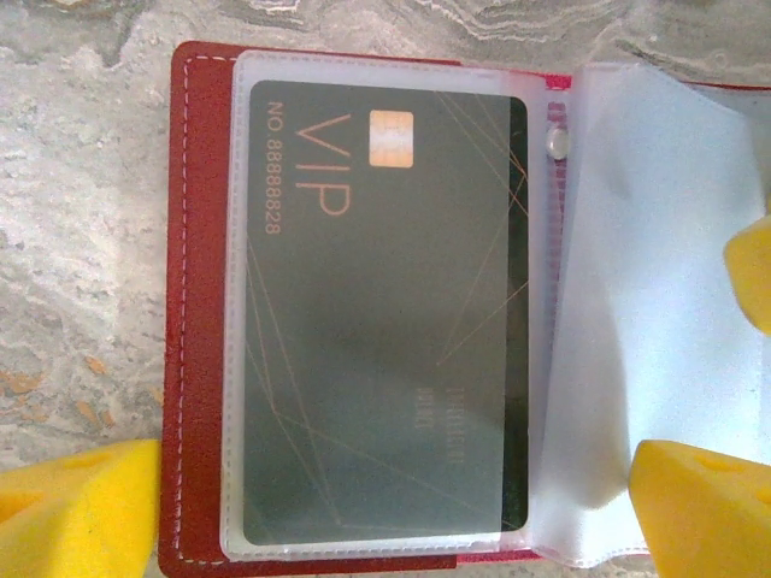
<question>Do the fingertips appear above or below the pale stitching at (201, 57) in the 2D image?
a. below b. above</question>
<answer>a</answer>
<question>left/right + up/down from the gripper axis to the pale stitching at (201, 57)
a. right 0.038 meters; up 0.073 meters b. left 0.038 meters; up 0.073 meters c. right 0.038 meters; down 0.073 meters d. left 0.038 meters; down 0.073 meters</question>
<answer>b</answer>
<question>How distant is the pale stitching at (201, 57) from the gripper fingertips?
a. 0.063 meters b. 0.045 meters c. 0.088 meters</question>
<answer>c</answer>
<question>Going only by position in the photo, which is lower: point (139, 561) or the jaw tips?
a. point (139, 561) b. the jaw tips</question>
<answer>a</answer>
